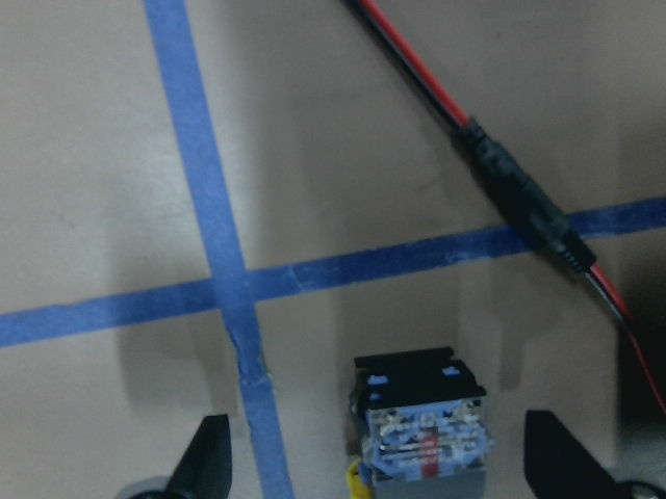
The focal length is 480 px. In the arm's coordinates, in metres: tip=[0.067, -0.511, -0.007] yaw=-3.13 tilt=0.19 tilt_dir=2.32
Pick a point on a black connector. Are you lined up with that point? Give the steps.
Black connector: at (535, 217)
Going straight down, the gripper lands at: (373, 424)
Error right in the image ≈ 0.047 m
Error up in the image ≈ 0.069 m
Image right, in the arm's axes = (cos(yaw), sin(yaw)) = (cos(-3.13), sin(-3.13)) = (-1.000, -0.012)
Image up, in the arm's axes = (-sin(yaw), cos(yaw)) = (0.012, -1.000)
Move = error right × image right + error up × image up = 0.047 × (-1.000, -0.012) + 0.069 × (0.012, -1.000) = (-0.046, -0.070) m
Goal = tip + move = (0.067, -0.511) + (-0.046, -0.070) = (0.021, -0.581) m
Distance to move = √((-0.046)² + (-0.070)²) = 0.084 m
Lined up (within 0.02 m)? 0.084 ≥ 0.02, so no
